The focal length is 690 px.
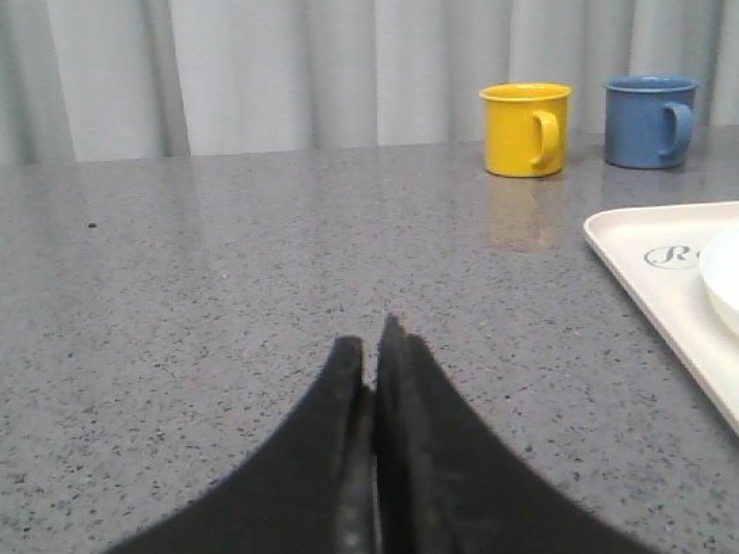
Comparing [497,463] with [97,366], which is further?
[97,366]

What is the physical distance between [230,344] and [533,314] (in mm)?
152

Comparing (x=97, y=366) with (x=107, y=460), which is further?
(x=97, y=366)

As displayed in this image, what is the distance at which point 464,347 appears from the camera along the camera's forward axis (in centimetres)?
32.5

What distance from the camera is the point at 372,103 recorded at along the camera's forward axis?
0.72 m

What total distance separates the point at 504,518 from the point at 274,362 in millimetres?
264

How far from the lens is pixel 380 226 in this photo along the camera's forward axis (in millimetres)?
491

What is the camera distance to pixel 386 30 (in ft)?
2.24

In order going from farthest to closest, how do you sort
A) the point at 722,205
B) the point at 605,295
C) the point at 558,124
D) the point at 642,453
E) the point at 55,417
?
the point at 558,124 > the point at 722,205 > the point at 605,295 > the point at 55,417 > the point at 642,453

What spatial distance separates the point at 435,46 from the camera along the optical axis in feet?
2.27

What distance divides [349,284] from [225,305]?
0.07 meters

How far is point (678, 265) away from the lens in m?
0.39

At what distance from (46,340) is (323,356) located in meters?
0.15

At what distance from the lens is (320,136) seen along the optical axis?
738 mm

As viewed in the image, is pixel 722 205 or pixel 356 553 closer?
pixel 356 553

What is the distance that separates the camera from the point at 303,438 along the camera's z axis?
0.09m

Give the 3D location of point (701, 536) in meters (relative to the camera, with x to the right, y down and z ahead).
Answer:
(0.100, 0.078, 0.213)

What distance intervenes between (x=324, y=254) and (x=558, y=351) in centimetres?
18.2

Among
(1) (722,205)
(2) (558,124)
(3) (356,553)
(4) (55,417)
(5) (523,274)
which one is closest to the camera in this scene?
(3) (356,553)

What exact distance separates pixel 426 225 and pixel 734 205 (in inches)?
7.86

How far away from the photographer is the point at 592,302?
1.169 ft

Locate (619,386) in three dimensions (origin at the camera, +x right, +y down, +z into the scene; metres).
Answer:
(0.103, 0.045, 0.287)

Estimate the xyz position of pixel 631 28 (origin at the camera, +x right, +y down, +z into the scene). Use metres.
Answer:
(0.270, -0.256, 0.693)
